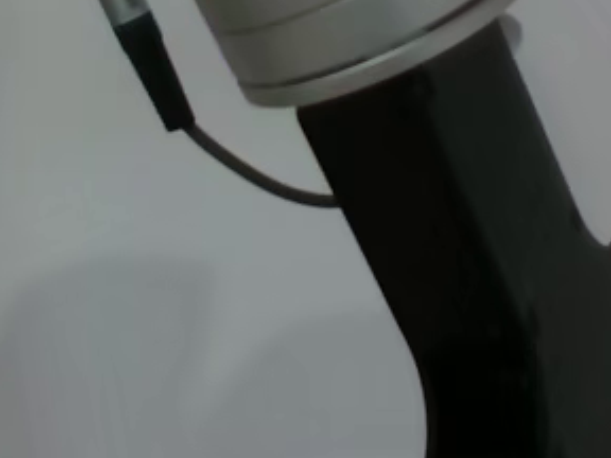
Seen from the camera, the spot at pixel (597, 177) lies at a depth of 0.480m.
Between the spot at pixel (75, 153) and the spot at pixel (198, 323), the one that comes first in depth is the spot at pixel (198, 323).
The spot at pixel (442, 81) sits 0.245m from the camera.
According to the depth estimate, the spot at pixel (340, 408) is 0.428m from the camera.
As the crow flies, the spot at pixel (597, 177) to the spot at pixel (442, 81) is 0.249m.
